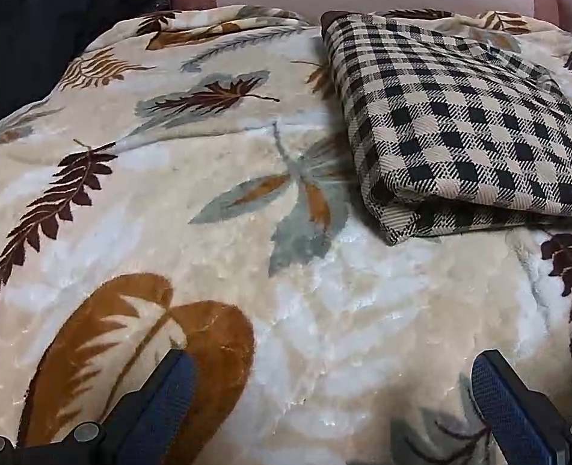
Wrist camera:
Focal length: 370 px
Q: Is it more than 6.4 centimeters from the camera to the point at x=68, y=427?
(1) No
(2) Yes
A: (2) Yes
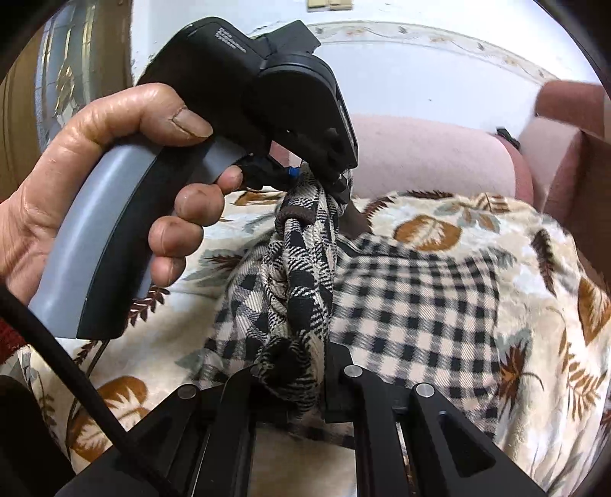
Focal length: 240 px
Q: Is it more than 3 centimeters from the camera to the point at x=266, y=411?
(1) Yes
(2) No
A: (1) Yes
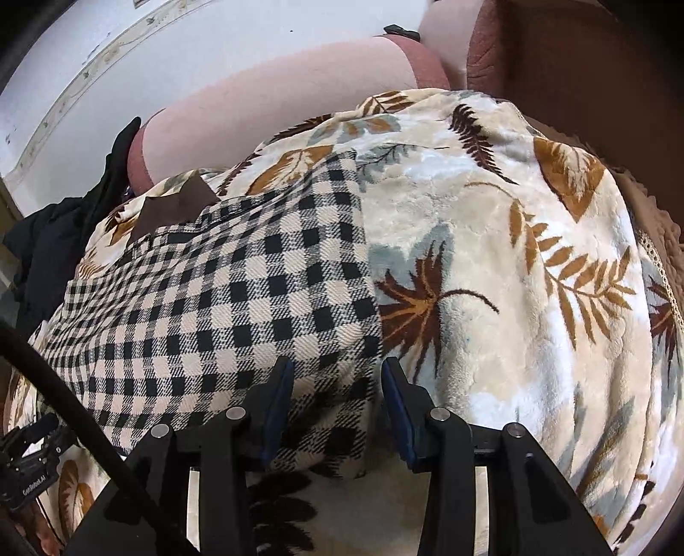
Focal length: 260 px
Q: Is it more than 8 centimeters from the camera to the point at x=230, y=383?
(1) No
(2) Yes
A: (2) Yes
